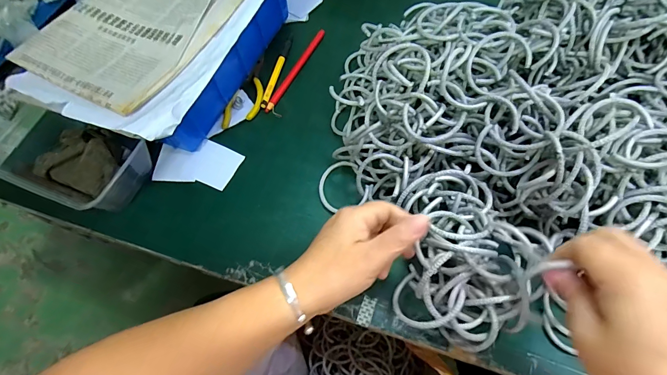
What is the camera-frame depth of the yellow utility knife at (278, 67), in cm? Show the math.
Opposite edges: (290, 35), (261, 109)
True span parallel to the image plane ≈ 10.8 cm
Span in pixels = √((290 − 261)² + (109 − 35)²) = 79 px
Focal length ≈ 350 px
Depth = focal length × true span / span in pixels = 350 × 10.8 / 79 = 47.8 cm
